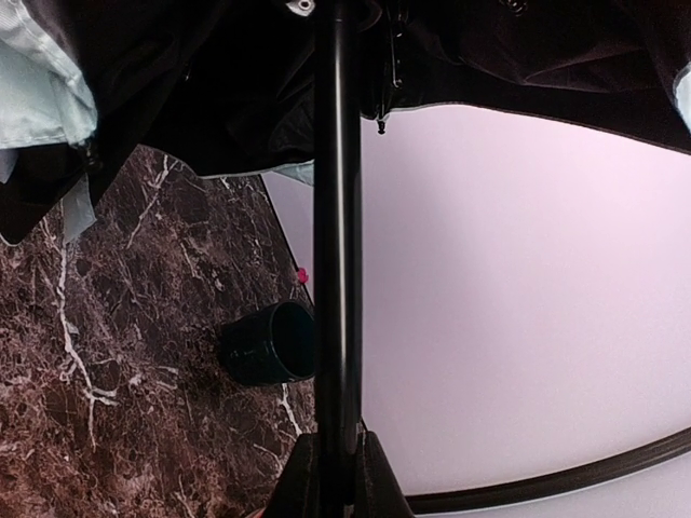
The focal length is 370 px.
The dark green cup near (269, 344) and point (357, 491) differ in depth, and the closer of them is point (357, 491).
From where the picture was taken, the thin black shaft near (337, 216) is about 0.072 meters away.
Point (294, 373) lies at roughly 0.362 meters from the camera.
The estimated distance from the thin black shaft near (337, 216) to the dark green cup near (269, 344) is 0.298 meters.
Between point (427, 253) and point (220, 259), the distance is 0.290 meters.
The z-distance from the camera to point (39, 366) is 0.220 meters.
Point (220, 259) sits 0.448 meters from the camera.
